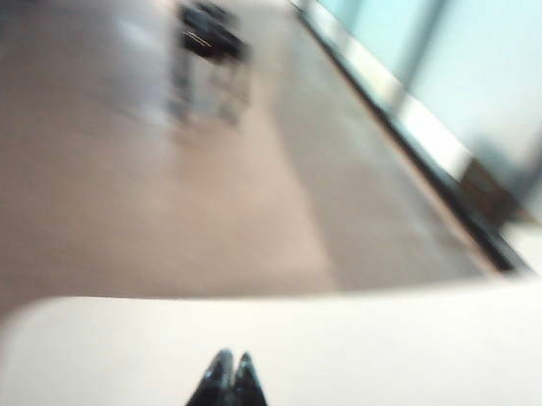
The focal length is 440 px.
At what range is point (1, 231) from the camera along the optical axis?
4.445ft

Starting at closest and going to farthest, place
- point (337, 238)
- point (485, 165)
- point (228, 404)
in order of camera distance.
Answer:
point (228, 404), point (337, 238), point (485, 165)

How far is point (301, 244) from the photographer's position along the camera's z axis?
5.094 ft

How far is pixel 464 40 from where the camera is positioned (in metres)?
1.892

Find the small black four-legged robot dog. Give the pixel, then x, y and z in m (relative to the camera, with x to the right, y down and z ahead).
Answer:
(211, 42), at (-0.259, -0.705, 1.921)

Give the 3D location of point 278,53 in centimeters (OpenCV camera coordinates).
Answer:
(5.5, -105.2, 308.2)

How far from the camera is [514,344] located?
0.442 metres

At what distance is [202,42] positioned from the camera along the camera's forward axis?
192.1 centimetres

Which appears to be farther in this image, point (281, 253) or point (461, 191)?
point (461, 191)

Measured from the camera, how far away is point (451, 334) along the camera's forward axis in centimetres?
43.7

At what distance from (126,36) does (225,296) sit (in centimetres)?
214.0

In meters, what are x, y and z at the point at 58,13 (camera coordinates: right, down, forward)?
(-1.393, -1.249, 2.901)

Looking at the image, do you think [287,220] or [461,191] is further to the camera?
[461,191]

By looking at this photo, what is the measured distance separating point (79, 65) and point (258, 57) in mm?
1139

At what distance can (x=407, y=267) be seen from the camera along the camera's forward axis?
1557mm

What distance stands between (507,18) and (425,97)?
1.747ft

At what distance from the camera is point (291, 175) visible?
1.891 m

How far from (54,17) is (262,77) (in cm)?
138.2
